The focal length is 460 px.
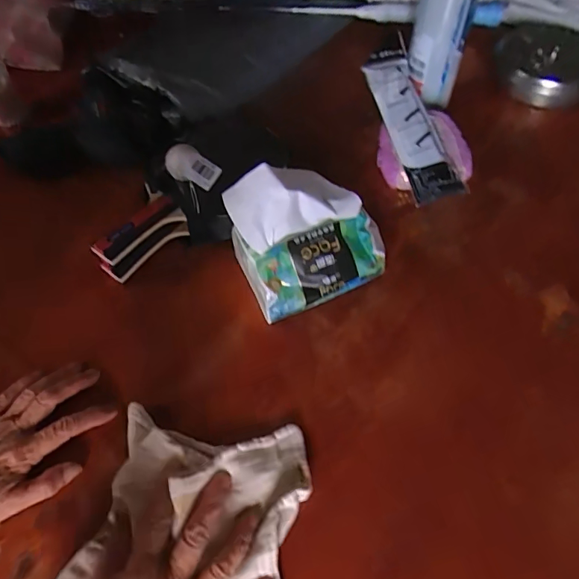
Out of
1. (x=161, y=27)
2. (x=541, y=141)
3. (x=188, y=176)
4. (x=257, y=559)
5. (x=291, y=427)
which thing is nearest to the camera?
(x=257, y=559)

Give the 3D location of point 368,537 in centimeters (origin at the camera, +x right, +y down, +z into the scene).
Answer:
(6.4, 20.0, 37.3)

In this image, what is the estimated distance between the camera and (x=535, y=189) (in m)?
0.548

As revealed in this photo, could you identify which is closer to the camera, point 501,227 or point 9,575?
point 9,575

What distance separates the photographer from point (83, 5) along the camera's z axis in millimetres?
608

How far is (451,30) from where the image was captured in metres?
0.534

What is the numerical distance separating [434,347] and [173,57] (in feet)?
2.286

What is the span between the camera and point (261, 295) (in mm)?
444

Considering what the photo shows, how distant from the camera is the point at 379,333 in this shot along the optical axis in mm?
460

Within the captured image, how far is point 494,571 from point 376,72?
0.543 m

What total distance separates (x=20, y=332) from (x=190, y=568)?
305mm

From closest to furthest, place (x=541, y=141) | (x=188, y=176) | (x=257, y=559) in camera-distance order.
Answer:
(x=257, y=559)
(x=188, y=176)
(x=541, y=141)

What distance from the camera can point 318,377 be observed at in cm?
43.6

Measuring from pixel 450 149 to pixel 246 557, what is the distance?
0.476m

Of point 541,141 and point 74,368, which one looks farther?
point 541,141

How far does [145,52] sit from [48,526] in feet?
2.467

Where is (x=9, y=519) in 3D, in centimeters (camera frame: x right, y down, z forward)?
(-23.3, 19.1, 38.3)

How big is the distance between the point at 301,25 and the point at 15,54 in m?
0.432

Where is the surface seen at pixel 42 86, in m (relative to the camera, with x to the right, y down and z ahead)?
(-0.393, -0.323, 0.733)

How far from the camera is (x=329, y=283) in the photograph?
0.453 meters

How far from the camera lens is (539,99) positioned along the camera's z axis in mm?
630

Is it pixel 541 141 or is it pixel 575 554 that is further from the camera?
pixel 541 141

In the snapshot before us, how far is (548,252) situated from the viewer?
505mm
